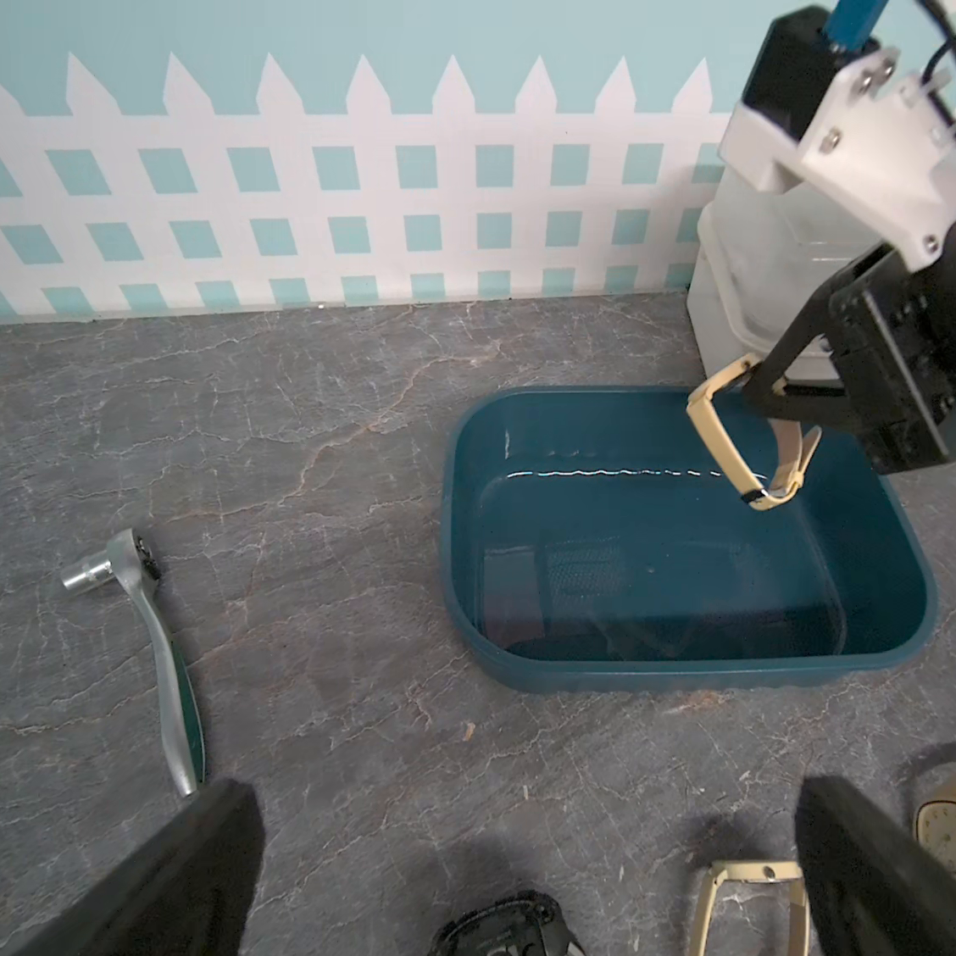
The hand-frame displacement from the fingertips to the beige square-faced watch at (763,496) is 11.8 cm right, 3.9 cm down and 18.4 cm forward.
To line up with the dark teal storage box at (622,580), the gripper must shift right.
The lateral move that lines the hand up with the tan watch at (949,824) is 20.1 cm right.
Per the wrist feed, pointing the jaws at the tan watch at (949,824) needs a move down.
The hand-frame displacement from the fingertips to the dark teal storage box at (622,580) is 6.2 cm right, 11.2 cm down and 22.1 cm forward.
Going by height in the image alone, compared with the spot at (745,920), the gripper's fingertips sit higher.
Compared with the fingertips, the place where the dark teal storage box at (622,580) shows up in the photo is higher.
